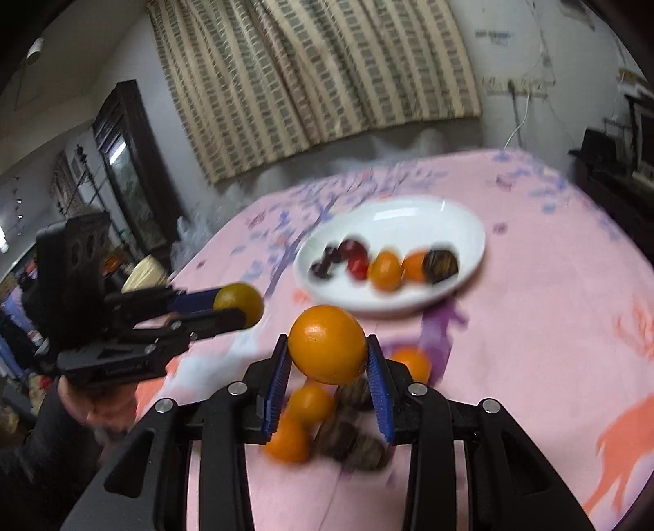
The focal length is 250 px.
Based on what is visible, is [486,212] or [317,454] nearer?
[317,454]

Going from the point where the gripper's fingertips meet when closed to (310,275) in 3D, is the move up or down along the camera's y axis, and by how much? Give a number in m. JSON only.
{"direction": "up", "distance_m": 0.041}

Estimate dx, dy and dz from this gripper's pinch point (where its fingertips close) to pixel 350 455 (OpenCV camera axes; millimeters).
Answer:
(14, 86, 13)

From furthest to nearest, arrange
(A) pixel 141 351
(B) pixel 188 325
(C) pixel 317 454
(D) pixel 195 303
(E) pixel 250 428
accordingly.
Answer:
(D) pixel 195 303
(C) pixel 317 454
(B) pixel 188 325
(A) pixel 141 351
(E) pixel 250 428

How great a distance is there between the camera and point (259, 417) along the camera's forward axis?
69 millimetres

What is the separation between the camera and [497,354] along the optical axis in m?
0.176

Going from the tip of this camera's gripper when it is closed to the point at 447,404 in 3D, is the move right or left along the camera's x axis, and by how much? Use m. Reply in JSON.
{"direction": "right", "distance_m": 0.037}

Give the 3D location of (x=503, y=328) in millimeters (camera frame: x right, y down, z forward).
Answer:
(164, 47, 191)

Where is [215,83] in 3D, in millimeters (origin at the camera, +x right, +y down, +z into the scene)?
(-585, -1006, 907)

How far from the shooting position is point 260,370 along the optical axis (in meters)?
0.091

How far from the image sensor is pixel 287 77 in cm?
79.3

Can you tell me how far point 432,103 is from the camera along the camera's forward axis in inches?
28.08

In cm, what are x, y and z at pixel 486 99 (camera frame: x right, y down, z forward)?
(68.4, -77.7, 72.0)

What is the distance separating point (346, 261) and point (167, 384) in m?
0.305

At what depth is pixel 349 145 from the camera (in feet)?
3.457

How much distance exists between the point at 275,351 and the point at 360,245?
0.781 feet

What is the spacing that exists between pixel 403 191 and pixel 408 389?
1.636 feet

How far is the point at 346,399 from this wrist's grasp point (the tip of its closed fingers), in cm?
8.2

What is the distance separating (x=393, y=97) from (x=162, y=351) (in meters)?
1.075

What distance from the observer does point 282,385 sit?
0.094 metres

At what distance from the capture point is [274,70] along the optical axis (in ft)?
2.471

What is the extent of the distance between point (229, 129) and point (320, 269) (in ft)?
3.815

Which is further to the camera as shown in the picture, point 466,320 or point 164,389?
point 164,389

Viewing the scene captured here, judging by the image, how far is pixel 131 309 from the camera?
0.163 metres

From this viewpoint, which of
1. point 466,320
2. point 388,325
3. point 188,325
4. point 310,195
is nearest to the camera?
point 188,325

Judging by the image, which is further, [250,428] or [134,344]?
[134,344]

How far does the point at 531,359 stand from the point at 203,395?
340 millimetres
